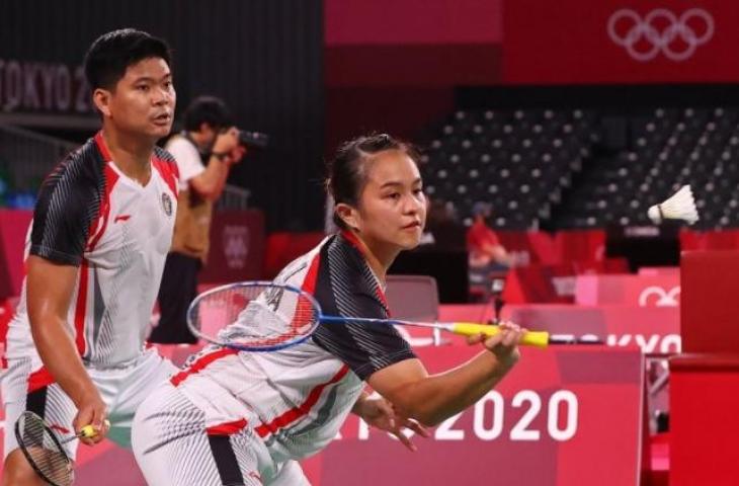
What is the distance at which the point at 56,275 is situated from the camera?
20.6 feet

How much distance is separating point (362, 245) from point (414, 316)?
6581 mm

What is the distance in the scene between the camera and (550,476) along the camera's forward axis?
8012 millimetres

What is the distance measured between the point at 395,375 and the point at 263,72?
103 ft

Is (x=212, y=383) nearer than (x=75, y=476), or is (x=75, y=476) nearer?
(x=212, y=383)

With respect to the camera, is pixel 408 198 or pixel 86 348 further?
pixel 86 348

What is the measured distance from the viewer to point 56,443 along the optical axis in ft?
20.2

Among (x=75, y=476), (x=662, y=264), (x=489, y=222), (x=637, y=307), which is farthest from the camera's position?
(x=489, y=222)

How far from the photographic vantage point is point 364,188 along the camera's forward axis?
5.54 meters

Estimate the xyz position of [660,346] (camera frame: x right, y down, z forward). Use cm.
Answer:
(126, 45, 1178)

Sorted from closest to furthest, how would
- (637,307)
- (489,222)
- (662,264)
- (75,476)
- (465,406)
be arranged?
1. (465,406)
2. (75,476)
3. (637,307)
4. (662,264)
5. (489,222)

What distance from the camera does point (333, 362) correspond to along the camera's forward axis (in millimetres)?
5525

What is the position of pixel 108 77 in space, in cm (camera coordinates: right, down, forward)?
(-63, -40, 658)

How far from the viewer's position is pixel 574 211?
3761cm

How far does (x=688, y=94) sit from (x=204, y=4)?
7124 mm

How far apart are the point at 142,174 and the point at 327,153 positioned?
3119cm

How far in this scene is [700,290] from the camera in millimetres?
7655

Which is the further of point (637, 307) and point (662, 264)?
point (662, 264)

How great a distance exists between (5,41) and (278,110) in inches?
148

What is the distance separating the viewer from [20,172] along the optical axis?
31166 mm

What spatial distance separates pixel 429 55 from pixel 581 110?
2.85 m

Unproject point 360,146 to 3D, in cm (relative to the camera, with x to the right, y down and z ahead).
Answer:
(-2, -20, 560)

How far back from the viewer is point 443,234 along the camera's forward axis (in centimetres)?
1994
